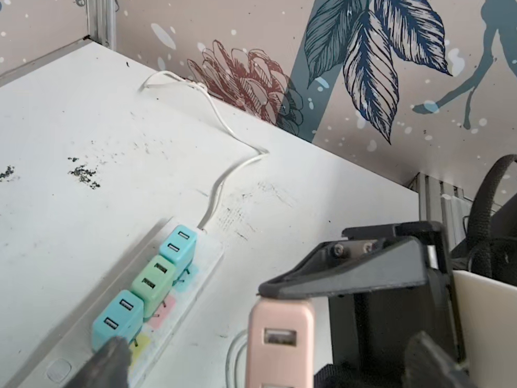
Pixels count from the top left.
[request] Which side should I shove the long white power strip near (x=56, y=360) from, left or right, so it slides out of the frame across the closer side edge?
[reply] right
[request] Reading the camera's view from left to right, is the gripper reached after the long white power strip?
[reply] yes
